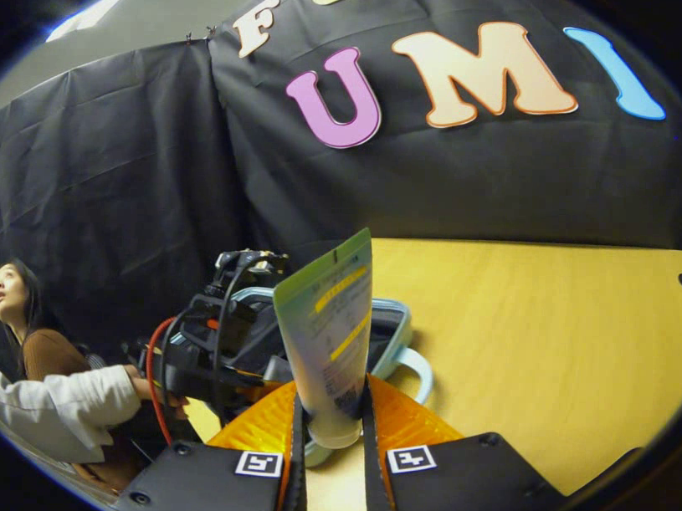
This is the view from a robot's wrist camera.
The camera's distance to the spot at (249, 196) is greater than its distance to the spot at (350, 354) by 853 mm.
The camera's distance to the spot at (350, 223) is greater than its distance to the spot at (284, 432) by 719 mm.
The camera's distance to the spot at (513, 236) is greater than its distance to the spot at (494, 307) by 139 mm.
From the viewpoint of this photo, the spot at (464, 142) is 502 mm away.
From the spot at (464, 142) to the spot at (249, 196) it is 766 mm.
